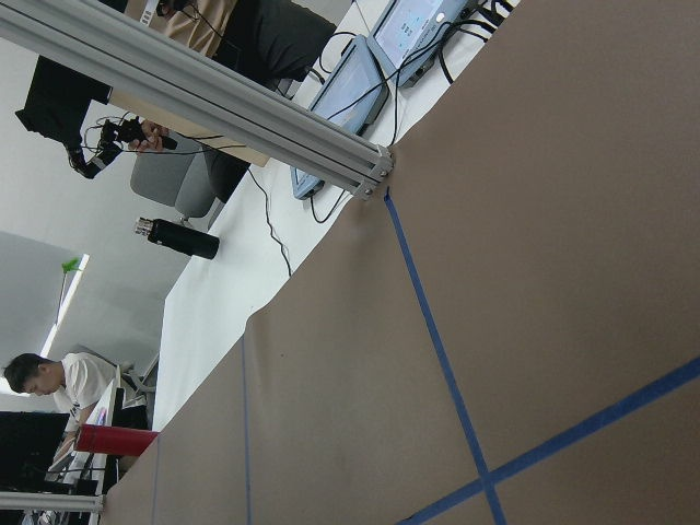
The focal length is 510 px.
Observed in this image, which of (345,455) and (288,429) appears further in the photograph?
(288,429)

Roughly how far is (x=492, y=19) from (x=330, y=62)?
2.026 feet

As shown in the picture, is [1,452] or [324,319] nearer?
[324,319]

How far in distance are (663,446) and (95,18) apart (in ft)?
1.795

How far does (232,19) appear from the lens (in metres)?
1.498

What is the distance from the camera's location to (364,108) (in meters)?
0.907

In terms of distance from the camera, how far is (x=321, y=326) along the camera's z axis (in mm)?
670

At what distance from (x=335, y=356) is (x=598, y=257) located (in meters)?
0.341

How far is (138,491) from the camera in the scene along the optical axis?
1.100 m

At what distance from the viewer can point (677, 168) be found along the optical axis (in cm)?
34.4

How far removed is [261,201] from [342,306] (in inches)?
28.34

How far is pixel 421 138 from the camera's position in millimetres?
601

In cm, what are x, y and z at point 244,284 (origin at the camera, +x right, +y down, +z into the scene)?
(-25.7, 5.8, 121.8)

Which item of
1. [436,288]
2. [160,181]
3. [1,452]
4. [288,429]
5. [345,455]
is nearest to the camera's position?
[436,288]

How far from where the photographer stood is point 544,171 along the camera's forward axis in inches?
17.24

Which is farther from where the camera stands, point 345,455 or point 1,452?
point 1,452

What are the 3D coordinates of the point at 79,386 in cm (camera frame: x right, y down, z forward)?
(-146.4, 67.7, 271.8)

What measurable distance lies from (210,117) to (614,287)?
41.4 centimetres

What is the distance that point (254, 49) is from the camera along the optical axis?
149.3cm

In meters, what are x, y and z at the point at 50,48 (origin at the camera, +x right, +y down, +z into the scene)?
(-0.273, -0.193, 0.458)

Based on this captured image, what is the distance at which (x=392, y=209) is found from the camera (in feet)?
1.999

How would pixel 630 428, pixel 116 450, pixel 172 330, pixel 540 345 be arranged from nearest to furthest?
pixel 630 428
pixel 540 345
pixel 116 450
pixel 172 330

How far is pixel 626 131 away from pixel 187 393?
1226mm
